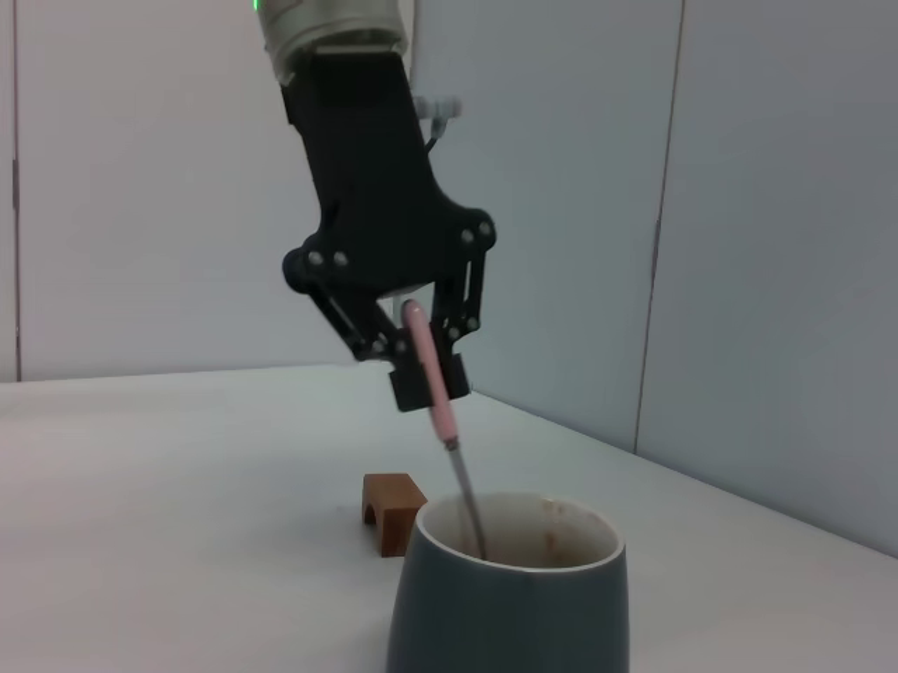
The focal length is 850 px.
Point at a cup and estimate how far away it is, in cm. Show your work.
Pixel: (540, 606)
Edges: (400, 583), (626, 583)
Apparent size = 626 - 400 = 226 px
Physical size: about 8.1 cm
Depth = focal length * physical size / apparent size = 850 * 8.1 / 226 = 30.5 cm
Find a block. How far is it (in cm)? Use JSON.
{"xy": [394, 498], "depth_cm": 49.3}
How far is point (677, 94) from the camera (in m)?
0.682
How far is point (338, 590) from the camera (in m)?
0.442
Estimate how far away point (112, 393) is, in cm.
79.1
